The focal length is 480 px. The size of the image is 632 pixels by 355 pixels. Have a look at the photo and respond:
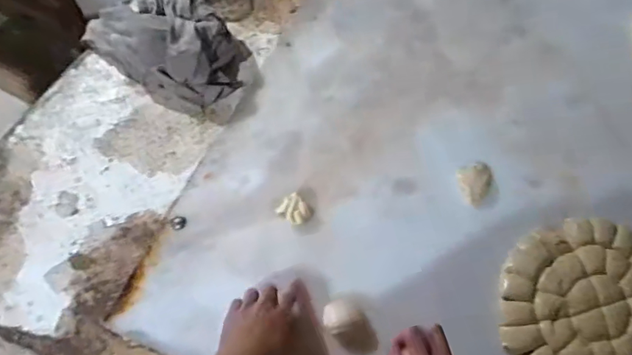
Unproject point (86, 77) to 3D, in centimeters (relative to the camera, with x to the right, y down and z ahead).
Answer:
(-38.9, -17.0, 87.6)

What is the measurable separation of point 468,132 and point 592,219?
24.9cm

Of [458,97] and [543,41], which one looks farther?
[543,41]

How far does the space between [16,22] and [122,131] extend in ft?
5.837

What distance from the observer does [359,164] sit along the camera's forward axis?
0.773 meters

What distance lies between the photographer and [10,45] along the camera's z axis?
219.4 centimetres

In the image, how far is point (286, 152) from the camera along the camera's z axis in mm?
802

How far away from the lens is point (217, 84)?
0.849 m

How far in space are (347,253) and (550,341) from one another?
0.319 m

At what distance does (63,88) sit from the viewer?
2.837 ft

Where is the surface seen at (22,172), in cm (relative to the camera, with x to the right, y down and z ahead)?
(-44.4, -0.6, 78.8)

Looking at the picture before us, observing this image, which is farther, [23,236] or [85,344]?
[23,236]

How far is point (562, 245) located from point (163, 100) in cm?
69.8

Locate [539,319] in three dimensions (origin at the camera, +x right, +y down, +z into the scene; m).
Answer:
(0.322, 0.206, 0.647)

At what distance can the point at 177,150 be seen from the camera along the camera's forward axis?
2.675 feet

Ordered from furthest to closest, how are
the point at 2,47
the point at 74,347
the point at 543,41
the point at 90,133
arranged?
the point at 2,47, the point at 543,41, the point at 90,133, the point at 74,347

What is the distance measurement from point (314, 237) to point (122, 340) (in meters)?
0.299

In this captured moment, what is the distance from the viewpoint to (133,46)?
2.661ft

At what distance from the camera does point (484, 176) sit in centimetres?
75.3

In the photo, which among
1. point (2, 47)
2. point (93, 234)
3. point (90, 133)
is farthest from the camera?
point (2, 47)

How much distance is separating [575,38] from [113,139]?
2.992 feet

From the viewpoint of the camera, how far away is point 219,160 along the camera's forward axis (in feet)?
2.646
